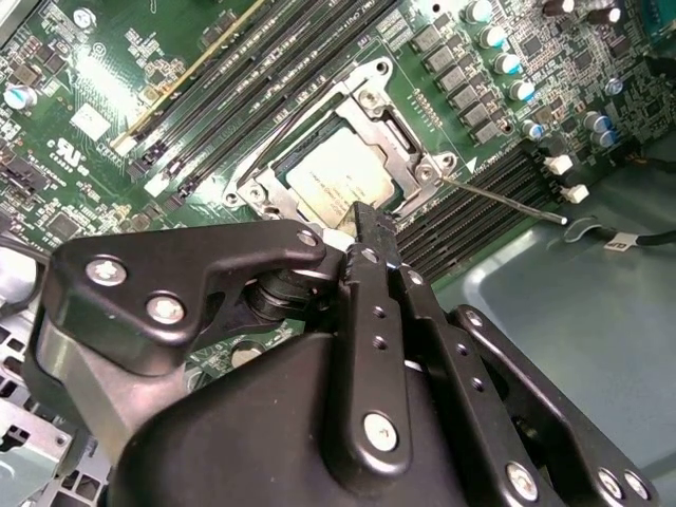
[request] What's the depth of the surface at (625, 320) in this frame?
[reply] 16.7 centimetres
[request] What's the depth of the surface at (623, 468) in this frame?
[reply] 8.5 centimetres
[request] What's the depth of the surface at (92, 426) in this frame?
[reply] 6.8 centimetres
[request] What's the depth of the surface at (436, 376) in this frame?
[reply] 8.9 centimetres
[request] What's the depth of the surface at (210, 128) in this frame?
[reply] 18.9 centimetres
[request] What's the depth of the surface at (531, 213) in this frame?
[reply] 22.1 centimetres
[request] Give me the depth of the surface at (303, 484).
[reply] 6.0 centimetres
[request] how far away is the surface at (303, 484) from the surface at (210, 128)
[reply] 16.6 centimetres
